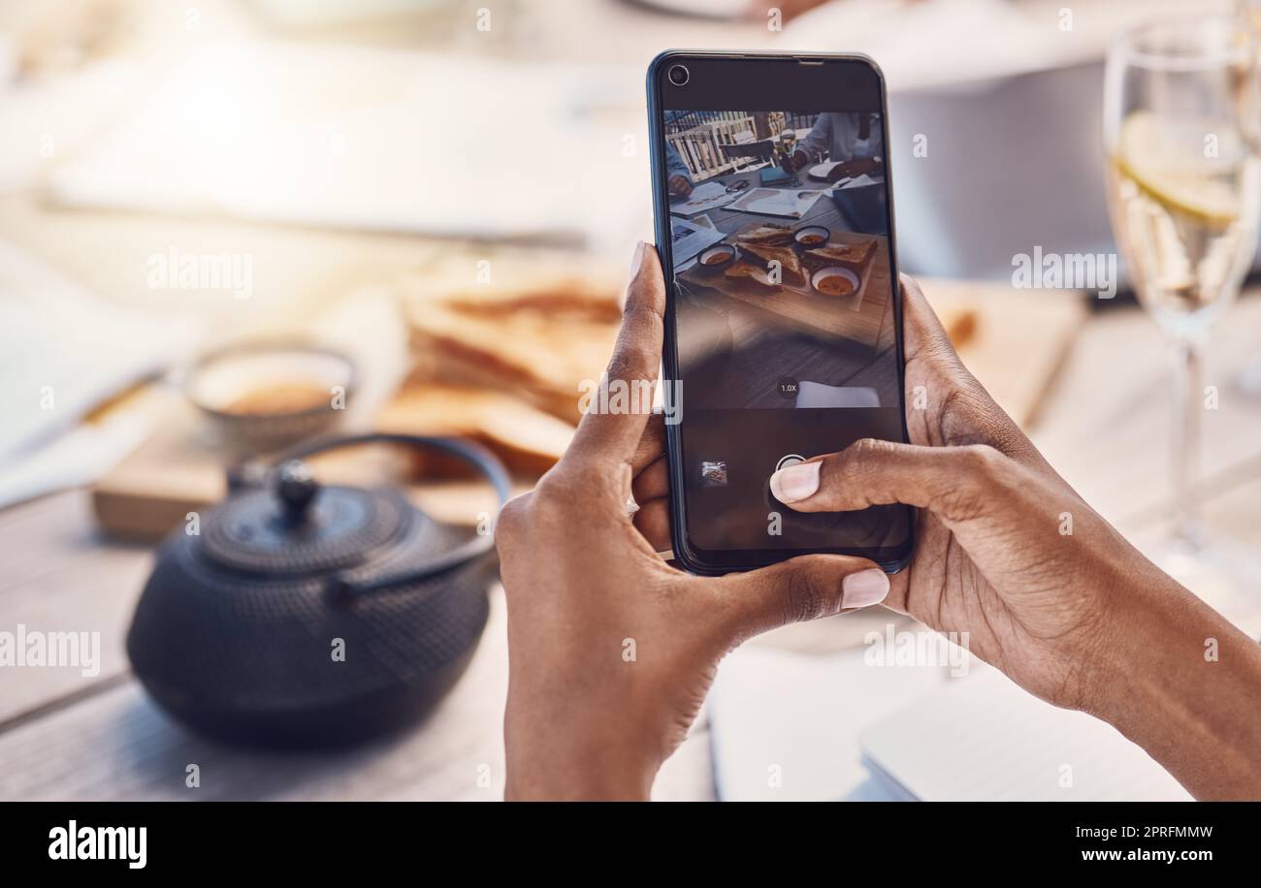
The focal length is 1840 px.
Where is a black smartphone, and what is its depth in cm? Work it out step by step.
Location: (773, 296)
Opposite edges: (765, 54), (781, 556)
Size in pixels = sqrt((781 - 765)^2 + (556 - 54)^2) = 502 px
Actual size: about 16.6 cm
Distance = focal length * actual size / size in pixels = 1840 * 16.6 / 502 = 60.8 cm
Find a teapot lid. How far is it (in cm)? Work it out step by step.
Location: (303, 525)
Opposite edges: (202, 533), (424, 516)
Size in pixels = sqrt((424 - 202)^2 + (533 - 516)^2) = 223 px
Actual size: about 8.5 cm
Distance = focal length * actual size / size in pixels = 1840 * 8.5 / 223 = 70.1 cm
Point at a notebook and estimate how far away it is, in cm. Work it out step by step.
Location: (1008, 749)
Opposite edges: (864, 732), (1189, 795)
Size in pixels = sqrt((1189 - 864)^2 + (795 - 732)^2) = 331 px
Actual size: about 11.8 cm
Distance = focal length * actual size / size in pixels = 1840 * 11.8 / 331 = 65.6 cm
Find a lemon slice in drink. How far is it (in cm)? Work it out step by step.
Location: (1173, 174)
Opposite edges: (1121, 131), (1235, 221)
Size in pixels = sqrt((1235 - 1121)^2 + (221 - 131)^2) = 145 px
Actual size: about 6.1 cm
Distance = focal length * actual size / size in pixels = 1840 * 6.1 / 145 = 77.4 cm
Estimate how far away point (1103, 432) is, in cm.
89.8
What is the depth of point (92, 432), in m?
0.90
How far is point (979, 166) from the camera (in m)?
1.03
